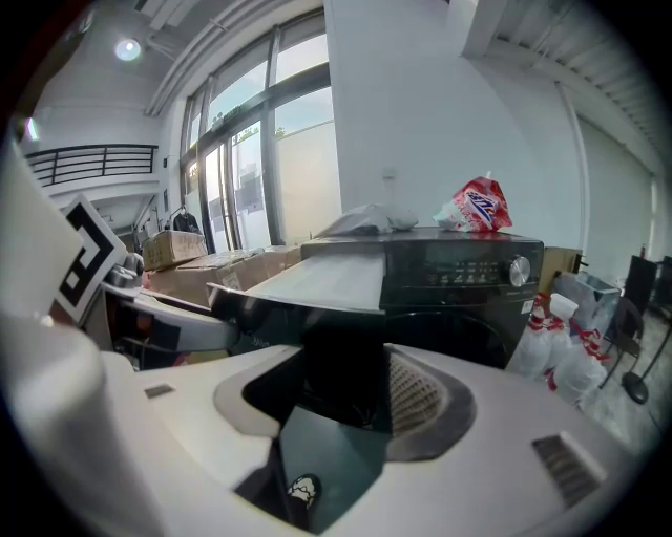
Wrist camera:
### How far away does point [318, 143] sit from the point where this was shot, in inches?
It's 53.5 in away.

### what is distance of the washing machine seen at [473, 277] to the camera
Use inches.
Approximately 10.1 in.

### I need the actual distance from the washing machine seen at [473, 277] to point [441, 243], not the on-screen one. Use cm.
They're about 9.5 cm apart.

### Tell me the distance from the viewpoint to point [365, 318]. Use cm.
8.6 cm from the camera.

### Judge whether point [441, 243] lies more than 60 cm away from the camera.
Nope

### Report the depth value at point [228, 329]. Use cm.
I'd say 12.7 cm.

